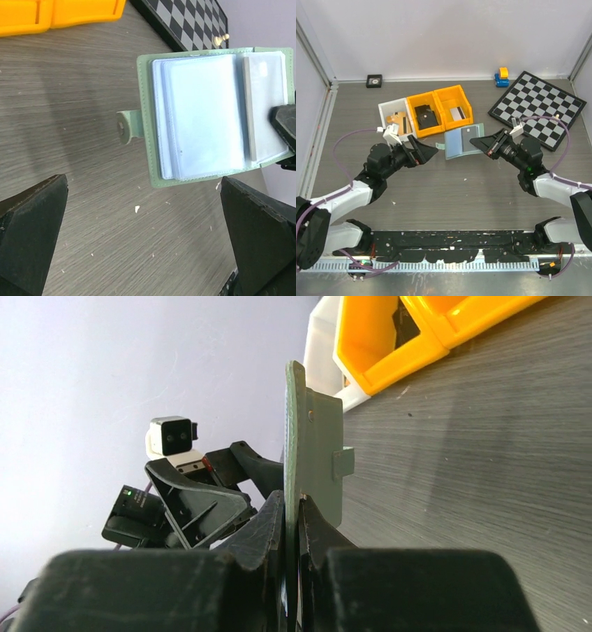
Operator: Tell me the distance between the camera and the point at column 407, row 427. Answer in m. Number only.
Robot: 0.340
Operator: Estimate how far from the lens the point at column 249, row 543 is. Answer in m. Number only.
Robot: 0.083
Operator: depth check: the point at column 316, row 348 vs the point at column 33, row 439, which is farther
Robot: point at column 33, row 439
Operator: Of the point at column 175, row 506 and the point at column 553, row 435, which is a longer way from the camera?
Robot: point at column 175, row 506
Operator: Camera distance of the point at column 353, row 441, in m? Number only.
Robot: 0.447
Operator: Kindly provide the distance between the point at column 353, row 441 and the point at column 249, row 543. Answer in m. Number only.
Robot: 0.380
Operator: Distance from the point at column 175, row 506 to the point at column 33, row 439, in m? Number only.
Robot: 0.598
